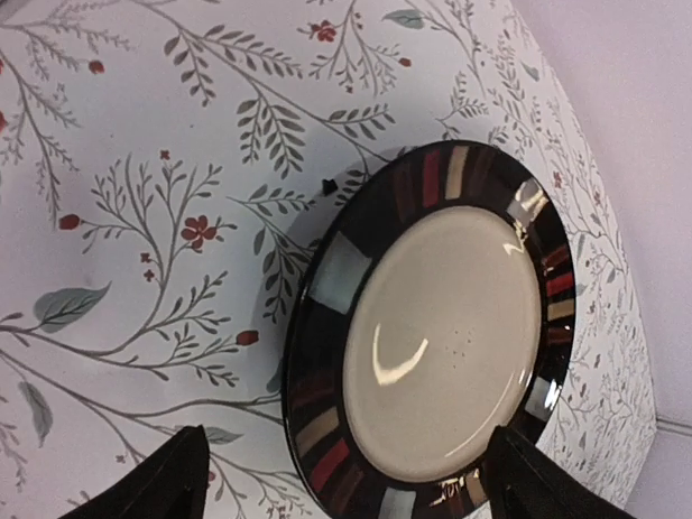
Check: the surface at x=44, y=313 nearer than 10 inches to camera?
Yes.
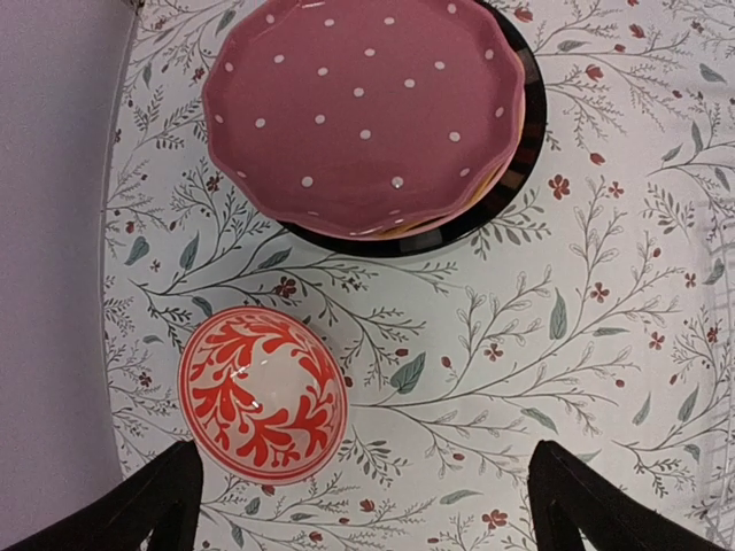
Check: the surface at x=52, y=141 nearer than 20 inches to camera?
Yes.
